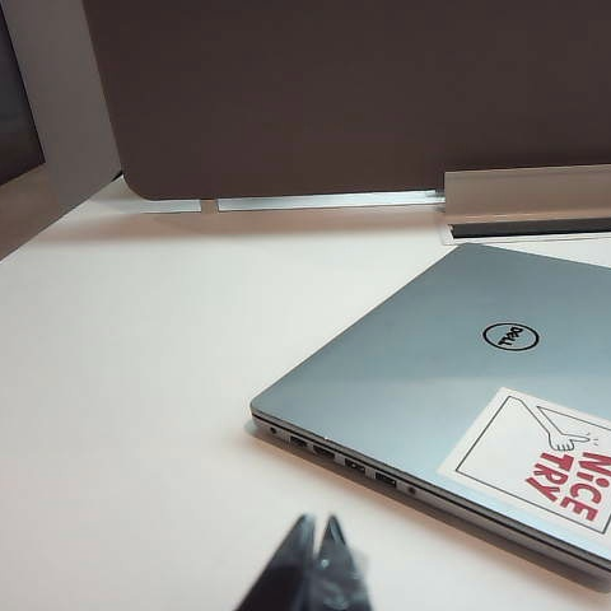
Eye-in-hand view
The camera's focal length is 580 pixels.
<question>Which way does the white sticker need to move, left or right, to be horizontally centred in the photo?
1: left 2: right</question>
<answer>1</answer>
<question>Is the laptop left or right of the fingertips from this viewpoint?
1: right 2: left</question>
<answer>1</answer>
